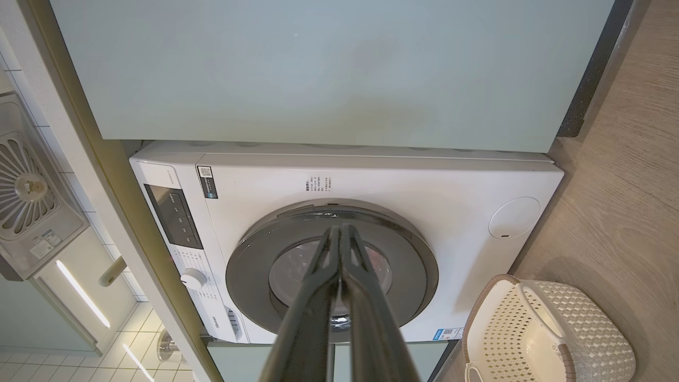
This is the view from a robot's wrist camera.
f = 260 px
more distant of pixel (428, 150) / pixel (376, 105):
pixel (428, 150)
measured depth of pixel (233, 81) (metres):
0.384
pixel (457, 31) depth (from camera) (metres):
0.361
d(pixel (376, 105), pixel (233, 81)) (metres):
0.221
real distance pixel (135, 339) to pixel (323, 198) (metres):
1.523
pixel (323, 198) depth (from camera) (metres):
0.488
pixel (425, 199) distance from lens (metres):
0.503
pixel (135, 339) depth value (metres):
1.309
